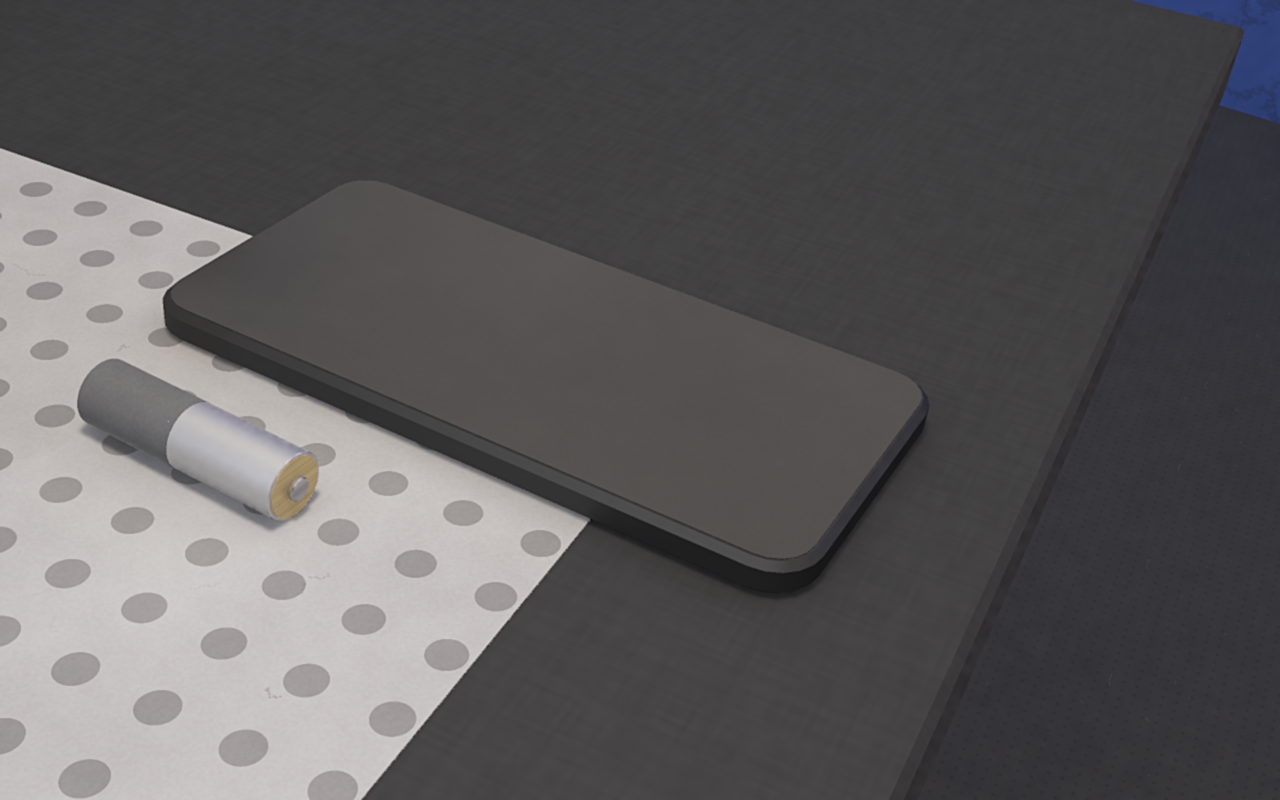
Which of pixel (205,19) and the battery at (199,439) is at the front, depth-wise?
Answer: the battery at (199,439)
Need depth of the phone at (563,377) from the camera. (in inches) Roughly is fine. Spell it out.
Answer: thirteen inches
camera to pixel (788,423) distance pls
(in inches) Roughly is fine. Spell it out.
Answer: thirteen inches
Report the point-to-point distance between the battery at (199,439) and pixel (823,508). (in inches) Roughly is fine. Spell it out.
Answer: five inches
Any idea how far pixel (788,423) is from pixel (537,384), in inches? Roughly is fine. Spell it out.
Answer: two inches
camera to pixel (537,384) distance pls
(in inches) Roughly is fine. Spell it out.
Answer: thirteen inches
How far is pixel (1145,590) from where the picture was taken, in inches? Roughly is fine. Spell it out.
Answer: sixty-six inches
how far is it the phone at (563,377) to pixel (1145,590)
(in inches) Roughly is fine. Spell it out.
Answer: fifty-eight inches
